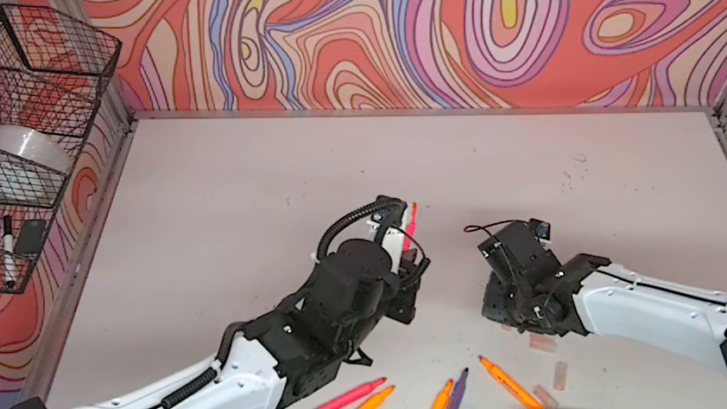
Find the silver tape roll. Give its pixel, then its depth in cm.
(24, 162), 71.2 cm
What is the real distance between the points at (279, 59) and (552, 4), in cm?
50.8
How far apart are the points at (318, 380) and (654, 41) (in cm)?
91.5
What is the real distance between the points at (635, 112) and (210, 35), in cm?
85.0
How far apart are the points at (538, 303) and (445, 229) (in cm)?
16.0
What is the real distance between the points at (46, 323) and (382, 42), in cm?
73.2
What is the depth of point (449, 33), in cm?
115.5
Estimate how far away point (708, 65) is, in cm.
122.6
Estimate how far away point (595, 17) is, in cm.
113.9
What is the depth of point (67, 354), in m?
0.921
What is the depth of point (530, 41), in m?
1.177
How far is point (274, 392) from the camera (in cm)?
55.7
